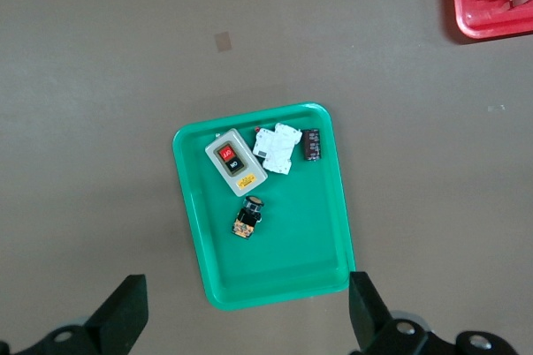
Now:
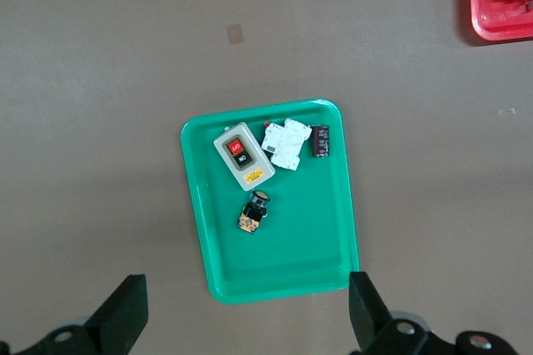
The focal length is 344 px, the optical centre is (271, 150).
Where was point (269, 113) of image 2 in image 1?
[259, 118]
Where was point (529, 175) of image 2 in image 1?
[521, 170]
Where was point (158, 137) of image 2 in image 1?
[151, 146]
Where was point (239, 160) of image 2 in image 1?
[230, 166]
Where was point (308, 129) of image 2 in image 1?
[299, 133]
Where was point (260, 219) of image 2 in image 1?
[254, 224]
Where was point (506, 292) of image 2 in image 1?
[504, 289]
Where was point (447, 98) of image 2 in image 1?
[436, 97]
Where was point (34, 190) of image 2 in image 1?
[30, 203]
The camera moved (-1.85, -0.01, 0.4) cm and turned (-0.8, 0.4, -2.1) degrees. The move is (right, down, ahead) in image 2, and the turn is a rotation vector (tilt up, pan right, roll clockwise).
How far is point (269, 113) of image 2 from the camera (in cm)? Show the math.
Same point in image 1: (259, 118)
Lens distortion: small
With the camera's turn undone = (259, 118) rotated by (0.8, -0.4, 2.1) degrees = (258, 113)
Disparity in x = 258 - 269 = -11 px
Pixels from centre = 258 - 271 = -13 px
Depth = (focal length * move right - pixels from centre * move ahead) / disparity = (344 * (-1.85) - (-13) * 0.4) / (-11) = (-636.4 - (-5.2)) / (-11) = -631.2 / (-11) = 57.4 cm
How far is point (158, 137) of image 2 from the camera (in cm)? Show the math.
Same point in image 1: (151, 146)
Lens distortion: small
With the camera's turn undone = (151, 146) rotated by (0.8, -0.4, 2.1) degrees = (149, 137)
Disparity in x = 149 - 158 = -9 px, too small to triangulate
Depth ≈ 58.3 cm
